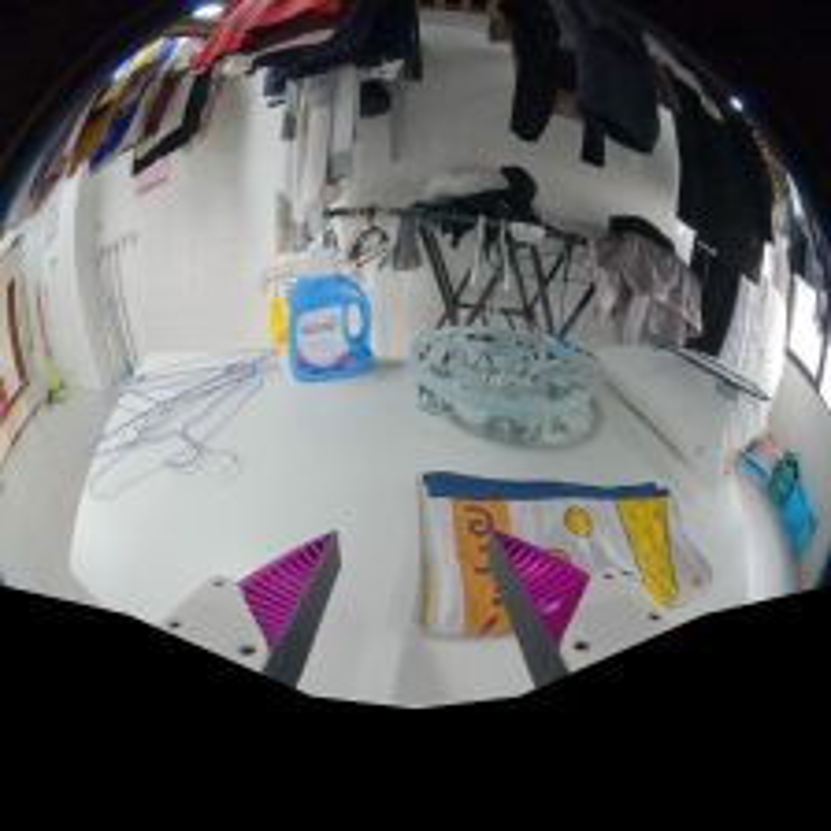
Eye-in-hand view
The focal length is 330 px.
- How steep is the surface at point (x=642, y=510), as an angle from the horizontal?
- 3 degrees
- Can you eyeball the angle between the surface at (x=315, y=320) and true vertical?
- 2 degrees
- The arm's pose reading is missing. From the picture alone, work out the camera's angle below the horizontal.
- 34 degrees
